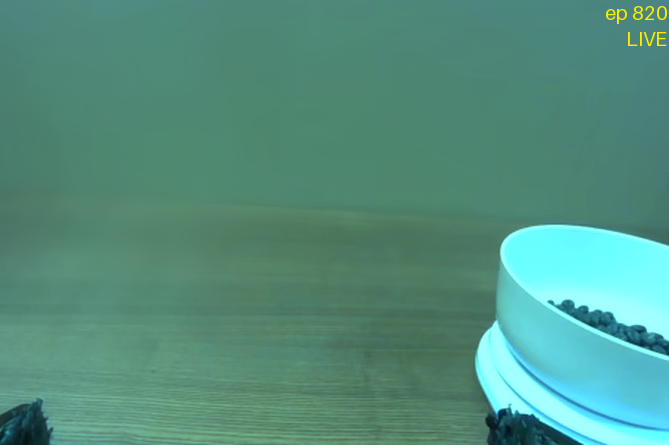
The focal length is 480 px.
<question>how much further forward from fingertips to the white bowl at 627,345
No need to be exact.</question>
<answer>13 cm.</answer>
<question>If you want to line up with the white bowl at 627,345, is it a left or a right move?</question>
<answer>Right.</answer>
